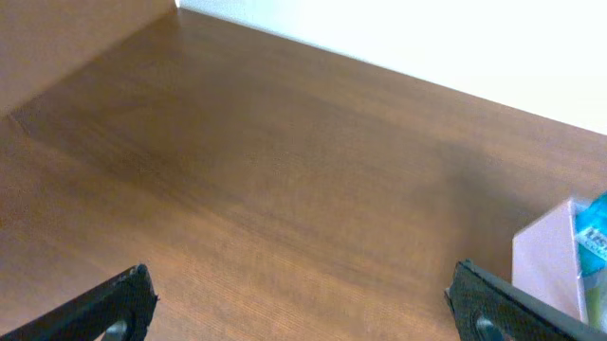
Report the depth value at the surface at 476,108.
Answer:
Roughly 53.7 centimeters.
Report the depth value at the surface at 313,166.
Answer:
Roughly 43.2 centimeters.
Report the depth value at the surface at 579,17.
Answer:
Roughly 43.0 centimeters.
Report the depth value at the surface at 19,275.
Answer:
Roughly 31.6 centimeters.
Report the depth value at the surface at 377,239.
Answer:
Roughly 37.1 centimeters.
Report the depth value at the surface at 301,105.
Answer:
Roughly 50.8 centimeters.
